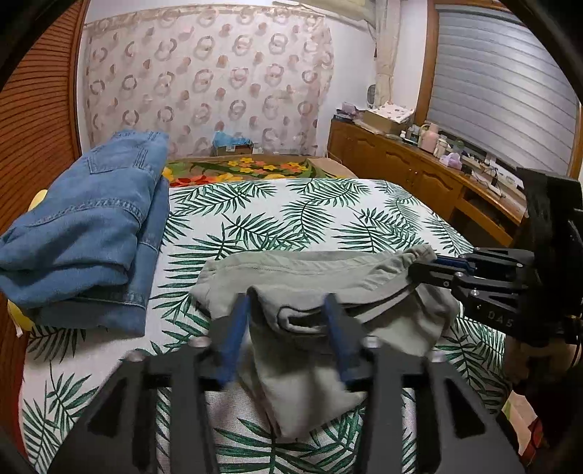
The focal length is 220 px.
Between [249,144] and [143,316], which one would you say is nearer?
[143,316]

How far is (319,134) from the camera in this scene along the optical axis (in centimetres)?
207.4

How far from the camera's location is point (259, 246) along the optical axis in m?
0.26

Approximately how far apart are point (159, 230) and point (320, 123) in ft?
7.21

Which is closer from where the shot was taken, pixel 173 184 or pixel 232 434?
pixel 232 434

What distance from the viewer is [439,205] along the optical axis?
1169 mm

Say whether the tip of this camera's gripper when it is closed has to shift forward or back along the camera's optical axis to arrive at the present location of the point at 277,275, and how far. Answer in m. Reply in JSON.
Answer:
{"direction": "forward", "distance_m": 0.063}

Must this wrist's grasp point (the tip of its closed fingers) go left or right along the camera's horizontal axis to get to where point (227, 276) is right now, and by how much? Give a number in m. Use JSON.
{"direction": "left", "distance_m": 0.049}

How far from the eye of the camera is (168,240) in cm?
24.4

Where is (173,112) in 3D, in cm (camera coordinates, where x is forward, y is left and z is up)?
(148.0, 93.9, 110.9)

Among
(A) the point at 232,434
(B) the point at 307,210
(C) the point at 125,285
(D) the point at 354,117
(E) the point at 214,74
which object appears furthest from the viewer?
(D) the point at 354,117

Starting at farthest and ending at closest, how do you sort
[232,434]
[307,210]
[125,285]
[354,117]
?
[354,117], [307,210], [125,285], [232,434]

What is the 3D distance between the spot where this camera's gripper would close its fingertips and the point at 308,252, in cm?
11.1

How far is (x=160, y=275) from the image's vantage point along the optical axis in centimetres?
20.1

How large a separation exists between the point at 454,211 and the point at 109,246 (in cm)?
152.2

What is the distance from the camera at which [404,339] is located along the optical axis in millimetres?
163

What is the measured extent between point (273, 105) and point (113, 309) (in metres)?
2.08

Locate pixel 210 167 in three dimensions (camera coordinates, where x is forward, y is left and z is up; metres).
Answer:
(1.141, 0.416, 0.427)

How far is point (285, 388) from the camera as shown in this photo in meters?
0.11

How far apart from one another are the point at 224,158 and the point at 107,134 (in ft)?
4.15

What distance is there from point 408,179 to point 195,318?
1596 millimetres

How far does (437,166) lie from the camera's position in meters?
1.12

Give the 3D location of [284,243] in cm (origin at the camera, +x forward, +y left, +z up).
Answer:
(26.4, 0.2, 0.2)

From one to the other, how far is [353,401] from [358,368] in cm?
7.5

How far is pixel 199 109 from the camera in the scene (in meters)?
1.56

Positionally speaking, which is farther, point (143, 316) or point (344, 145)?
point (344, 145)

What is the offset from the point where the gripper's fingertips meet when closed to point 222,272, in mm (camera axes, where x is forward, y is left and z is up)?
(59, 54, 11)
